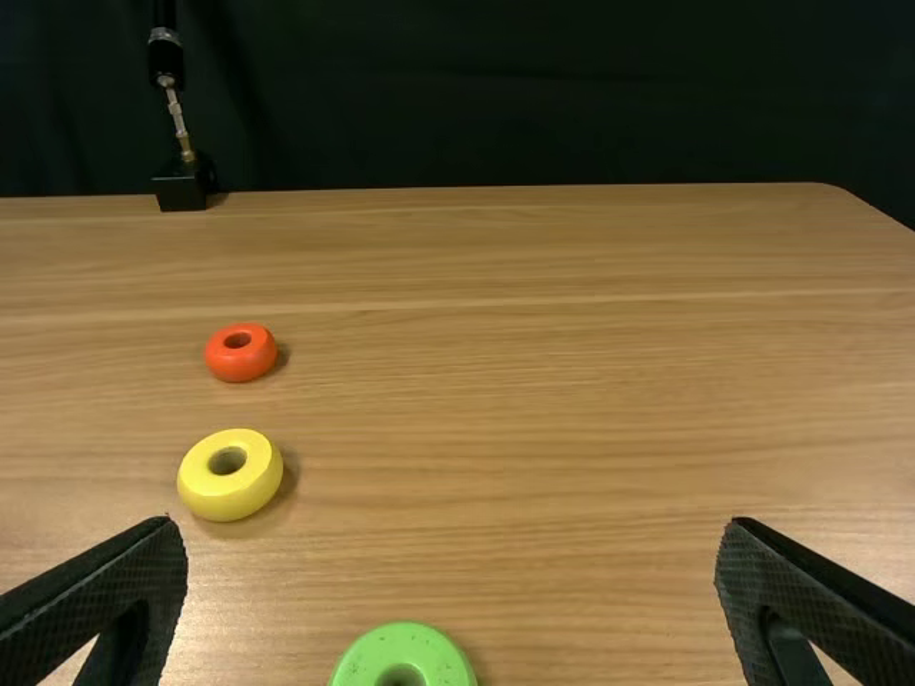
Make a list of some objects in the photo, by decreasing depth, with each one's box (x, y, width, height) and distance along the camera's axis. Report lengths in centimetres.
black metal stand: [147, 0, 69, 212]; 54.4 cm
red ring: [204, 323, 73, 60]; 33.8 cm
yellow ring: [177, 429, 106, 93]; 26.1 cm
green ring: [329, 622, 147, 64]; 19.6 cm

